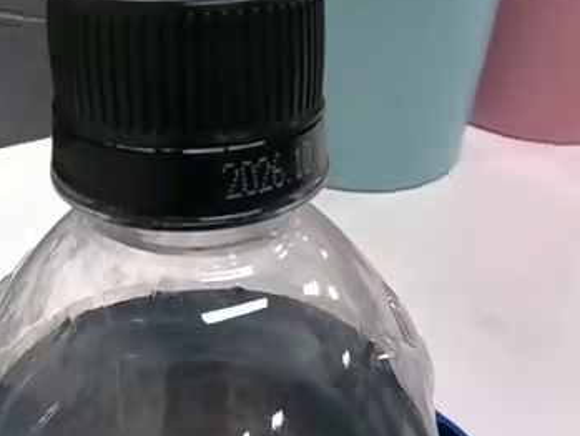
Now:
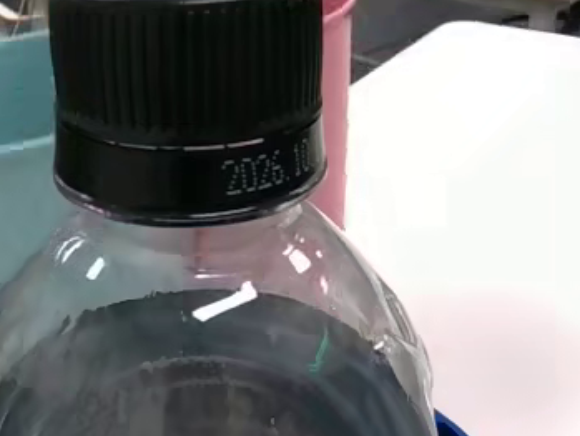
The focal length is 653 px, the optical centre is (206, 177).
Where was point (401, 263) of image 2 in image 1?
out of view
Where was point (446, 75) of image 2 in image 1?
out of view
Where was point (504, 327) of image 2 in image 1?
out of view
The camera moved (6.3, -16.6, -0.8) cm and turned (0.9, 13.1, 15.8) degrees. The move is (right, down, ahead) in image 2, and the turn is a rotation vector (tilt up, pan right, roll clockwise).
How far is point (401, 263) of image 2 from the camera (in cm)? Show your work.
In image 1: out of view, so can't triangulate
Estimated depth: about 53.4 cm
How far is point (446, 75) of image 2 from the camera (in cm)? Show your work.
In image 1: out of view, so can't triangulate
Estimated depth: about 82.1 cm
